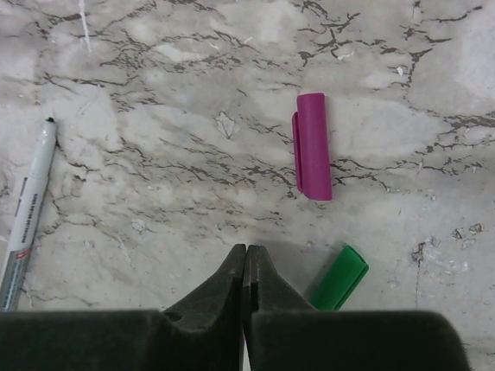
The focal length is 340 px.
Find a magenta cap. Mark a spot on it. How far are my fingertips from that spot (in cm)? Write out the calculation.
Where the fingertips would meet: at (248, 251), depth ~ 14.9 cm
Magenta cap: at (313, 173), depth ~ 13.5 cm
Forward = object depth - fingertip depth = 13.5 - 14.9 = -1.4 cm
Right of the fingertips ~ 2.6 cm
Down from the fingertips ~ -3.2 cm
Total distance = sqrt(forward**2 + right**2 + down**2) = sqrt((-1.4)**2 + 2.6**2 + (-3.2)**2) = 4.4 cm
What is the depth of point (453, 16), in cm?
12.0
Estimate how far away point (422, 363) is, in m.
0.032
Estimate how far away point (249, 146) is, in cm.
14.8
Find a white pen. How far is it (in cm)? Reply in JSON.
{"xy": [27, 214], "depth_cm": 17.4}
